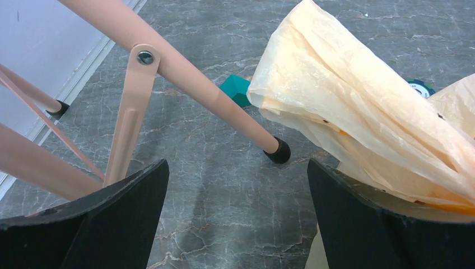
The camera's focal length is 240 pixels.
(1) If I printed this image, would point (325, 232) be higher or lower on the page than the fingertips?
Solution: lower
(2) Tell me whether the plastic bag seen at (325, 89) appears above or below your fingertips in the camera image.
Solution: above
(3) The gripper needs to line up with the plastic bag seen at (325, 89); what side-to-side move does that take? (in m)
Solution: 0.041 m right
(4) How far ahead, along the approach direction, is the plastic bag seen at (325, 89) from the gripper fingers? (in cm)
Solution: 0.6 cm
